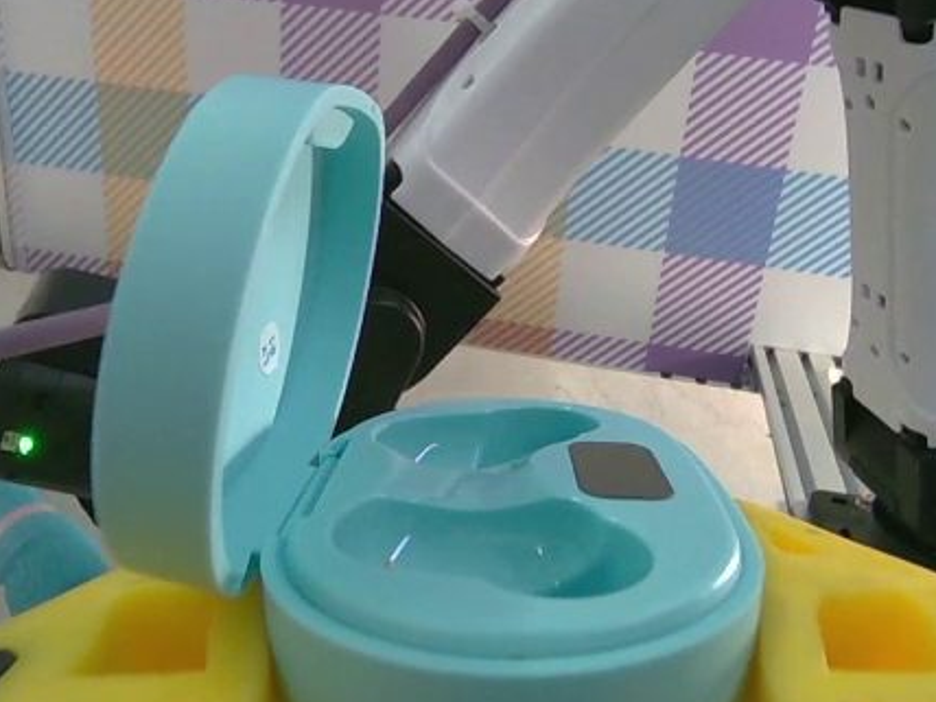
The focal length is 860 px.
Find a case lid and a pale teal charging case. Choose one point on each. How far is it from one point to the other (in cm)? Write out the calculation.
Case lid: pixel (226, 331), depth ~ 6.3 cm
Pale teal charging case: pixel (517, 556), depth ~ 7.4 cm
Offset in the image plane ~ 3.0 cm
Depth offset = 7.4 - 6.3 = 1.1 cm
Straight-line distance = sqrt(offset in the image plane**2 + depth offset**2) = sqrt(3.0**2 + 1.1**2) = 3.2 cm
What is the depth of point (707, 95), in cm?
70.2
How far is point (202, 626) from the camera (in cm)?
7.6
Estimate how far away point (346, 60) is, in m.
0.737
